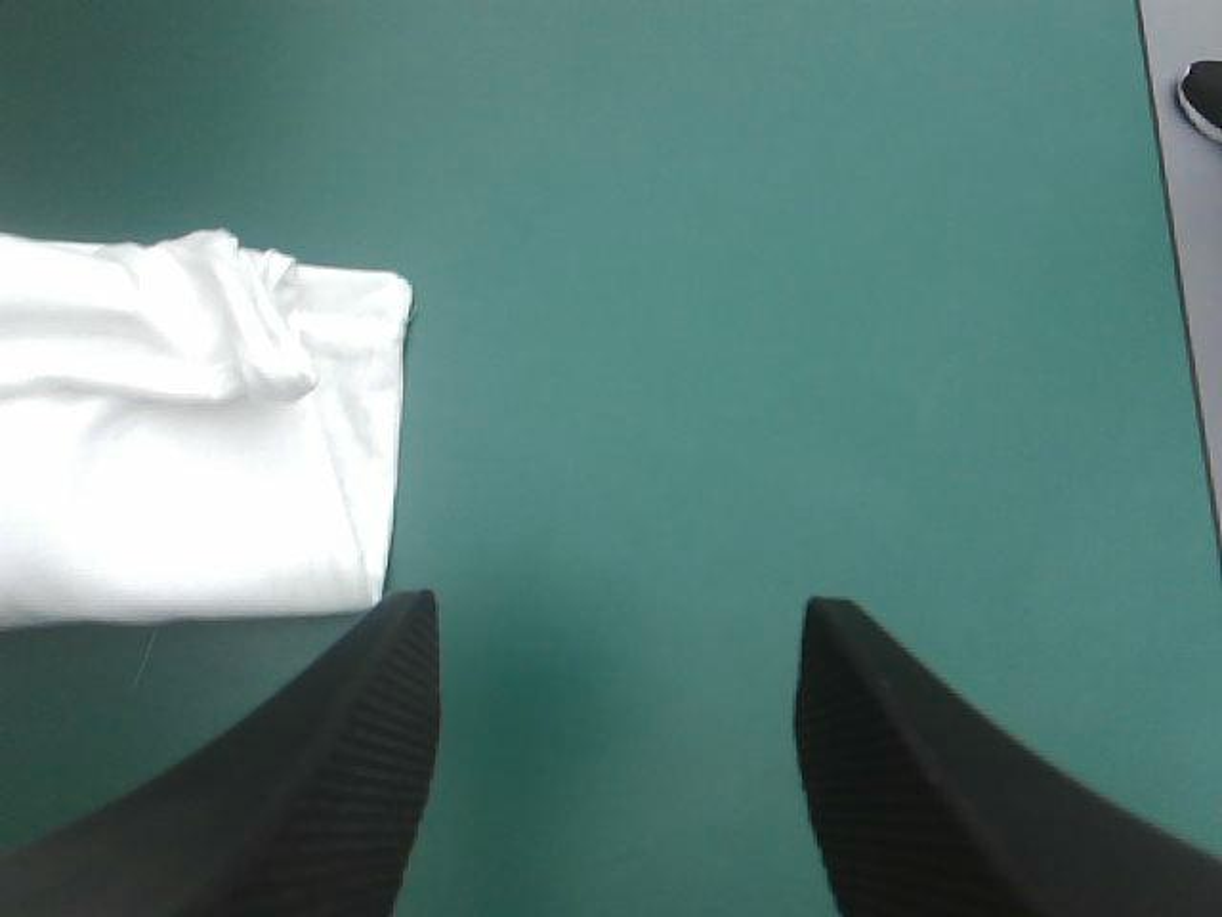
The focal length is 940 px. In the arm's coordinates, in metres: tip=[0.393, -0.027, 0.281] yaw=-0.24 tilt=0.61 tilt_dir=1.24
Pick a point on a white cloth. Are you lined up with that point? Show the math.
White cloth: at (201, 390)
Going straight down, the gripper lands at: (568, 655)
Gap right in the picture ≈ -0.128 m
Gap up in the picture ≈ 0.085 m
Picture right, in the arm's axes = (cos(yaw), sin(yaw)) = (cos(-0.24), sin(-0.24)) = (0.971, -0.238)
Picture up, in the arm's axes = (-sin(yaw), cos(yaw)) = (0.238, 0.971)
Move = gap right * picture right + gap up * picture up = -0.128 * (0.971, -0.238) + 0.085 * (0.238, 0.971) = (-0.104, 0.113) m
Target = tip + move = (0.393, -0.027) + (-0.104, 0.113) = (0.289, 0.086) m
Length of the move = sqrt((-0.104)^2 + 0.113^2) = 0.154 m
Lined up (within 0.02 m)? 0.154 >= 0.02, so no
